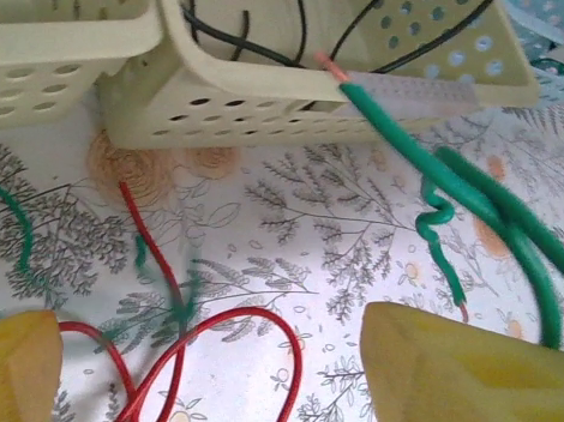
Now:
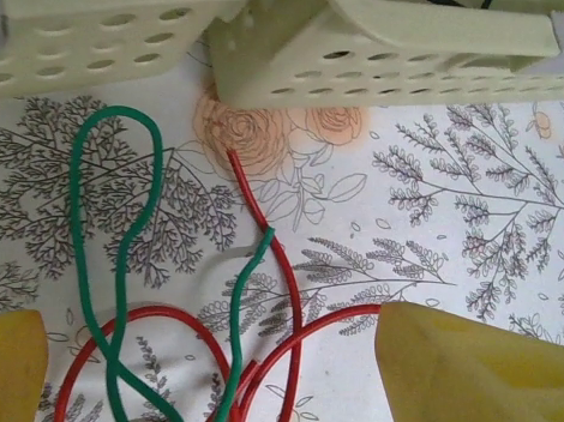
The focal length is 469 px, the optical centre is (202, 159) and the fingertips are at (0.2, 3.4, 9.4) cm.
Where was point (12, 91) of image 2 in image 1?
out of view
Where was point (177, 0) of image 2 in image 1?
[69, 58]
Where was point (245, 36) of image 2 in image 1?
[127, 88]
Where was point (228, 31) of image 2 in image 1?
[115, 84]
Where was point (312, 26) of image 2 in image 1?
[174, 80]
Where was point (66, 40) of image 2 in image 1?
out of view
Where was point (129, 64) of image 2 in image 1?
[28, 111]
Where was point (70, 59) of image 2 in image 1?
out of view
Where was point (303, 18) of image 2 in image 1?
[167, 73]
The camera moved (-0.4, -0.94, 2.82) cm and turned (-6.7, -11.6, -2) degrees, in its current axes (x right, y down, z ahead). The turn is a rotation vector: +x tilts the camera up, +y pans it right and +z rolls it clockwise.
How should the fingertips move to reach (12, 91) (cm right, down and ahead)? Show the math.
Match in image 1: out of view, so can't triangulate
Estimated depth ≈ 14.4 cm
Right of the camera = (x − centre x) × depth ÷ focal length = (12 − 202) × 14.4 ÷ 469 = -5.8 cm
Down from the camera = (y − centre y) × depth ÷ focal length = (91 − 159) × 14.4 ÷ 469 = -2.1 cm
Offset = (right, down, depth) − fingertips = (-5.8, -2.1, 14.4) − (0.2, 3.4, 9.4) = (-6.0, -5.5, 5.0) cm
Would closing now pinch that exact spot? no
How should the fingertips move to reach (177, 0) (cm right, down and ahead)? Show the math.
Match in image 1: (69, 58)
Lens distortion: small, but there's too little parallax to triangulate reliably
Estimated depth ≈ 8.6 cm
Right of the camera = (x − centre x) × depth ÷ focal length = (177 − 202) × 8.6 ÷ 469 = -0.5 cm
Down from the camera = (y − centre y) × depth ÷ focal length = (0 − 159) × 8.6 ÷ 469 = -2.9 cm
Offset = (right, down, depth) − fingertips = (-0.5, -2.9, 8.6) − (0.2, 3.4, 9.4) = (-0.7, -6.3, -0.8) cm
Would closing now pinch that exact spot? no
